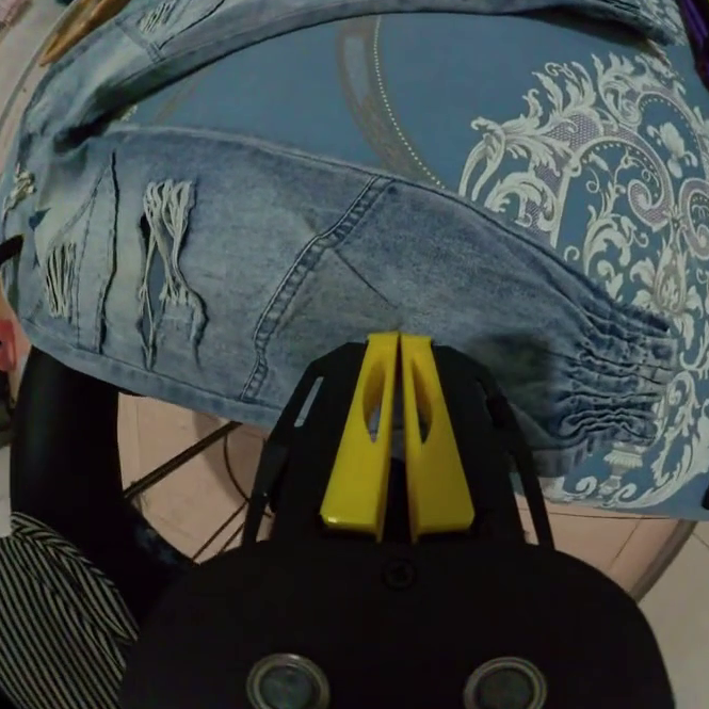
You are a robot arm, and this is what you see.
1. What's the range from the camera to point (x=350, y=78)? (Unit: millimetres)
202 mm
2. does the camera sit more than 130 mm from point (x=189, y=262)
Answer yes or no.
yes
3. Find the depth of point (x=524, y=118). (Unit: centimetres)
17.3 cm
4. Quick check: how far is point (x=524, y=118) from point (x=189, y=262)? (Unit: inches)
11.7 in
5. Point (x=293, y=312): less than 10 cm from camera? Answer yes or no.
no
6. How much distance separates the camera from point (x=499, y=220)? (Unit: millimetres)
186 mm
